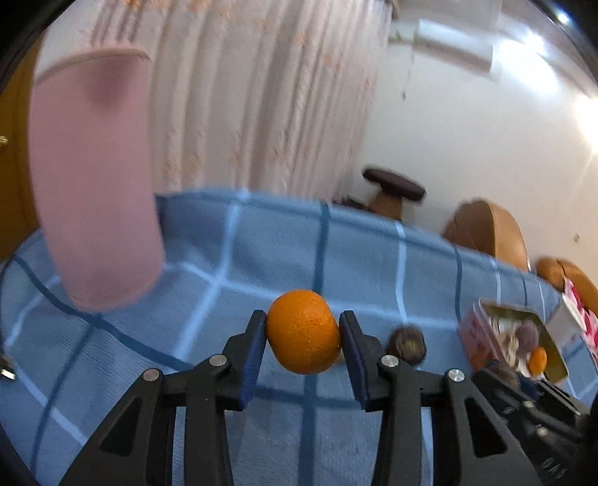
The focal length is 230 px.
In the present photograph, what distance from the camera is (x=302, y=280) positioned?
24.5cm

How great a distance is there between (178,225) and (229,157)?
0.89m

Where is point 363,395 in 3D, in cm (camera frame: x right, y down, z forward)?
(2.1, 4.7, 6.6)

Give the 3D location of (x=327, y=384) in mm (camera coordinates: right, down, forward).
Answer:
(21, 102, 163)

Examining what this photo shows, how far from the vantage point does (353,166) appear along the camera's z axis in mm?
2313

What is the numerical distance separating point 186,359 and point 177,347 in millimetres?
13

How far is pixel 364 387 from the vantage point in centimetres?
6.9

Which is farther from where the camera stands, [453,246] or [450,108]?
[450,108]

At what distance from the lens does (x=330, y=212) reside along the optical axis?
282 millimetres

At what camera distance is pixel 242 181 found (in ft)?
3.90

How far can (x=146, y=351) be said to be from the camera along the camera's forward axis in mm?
143

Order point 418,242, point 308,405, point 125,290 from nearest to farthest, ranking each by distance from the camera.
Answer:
point 308,405
point 125,290
point 418,242

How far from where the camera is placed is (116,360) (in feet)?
0.41

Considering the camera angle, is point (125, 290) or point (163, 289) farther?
point (163, 289)

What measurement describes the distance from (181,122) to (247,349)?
0.90 metres

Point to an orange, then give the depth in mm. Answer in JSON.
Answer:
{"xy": [303, 331], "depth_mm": 101}

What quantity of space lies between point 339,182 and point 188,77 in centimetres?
185.4

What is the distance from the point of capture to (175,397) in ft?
0.20
